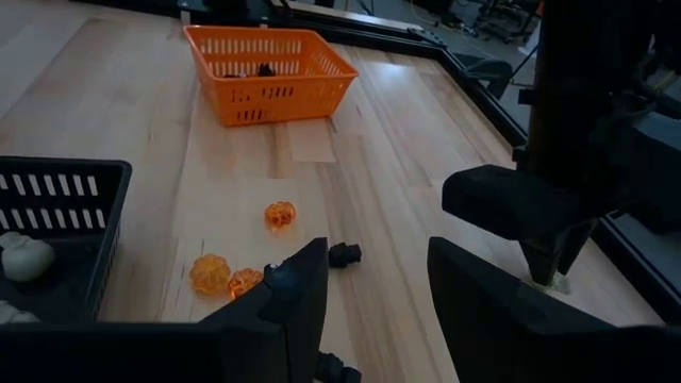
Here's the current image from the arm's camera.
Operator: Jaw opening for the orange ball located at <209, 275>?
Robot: 0.023 m
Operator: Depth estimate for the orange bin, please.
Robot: 0.346 m
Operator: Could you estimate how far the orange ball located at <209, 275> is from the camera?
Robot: 0.208 m
